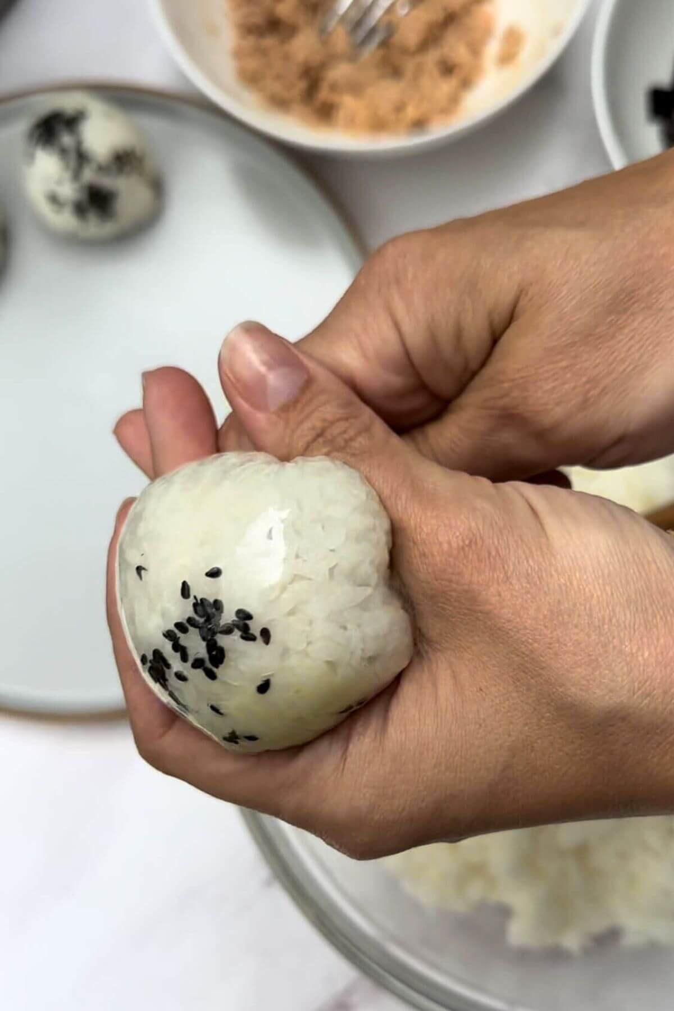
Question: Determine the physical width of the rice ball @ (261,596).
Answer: 60 mm

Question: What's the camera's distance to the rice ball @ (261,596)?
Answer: 259 mm

